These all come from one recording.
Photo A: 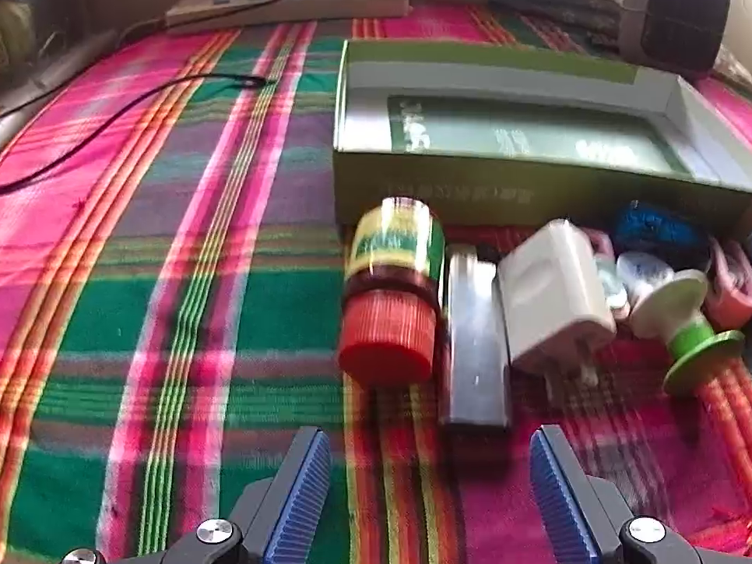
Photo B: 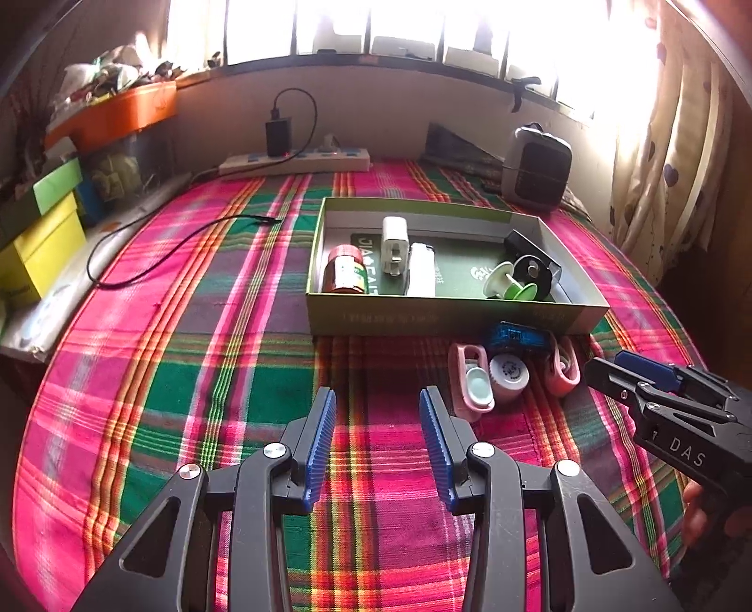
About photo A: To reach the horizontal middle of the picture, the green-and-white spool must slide left.
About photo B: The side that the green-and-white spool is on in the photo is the right.
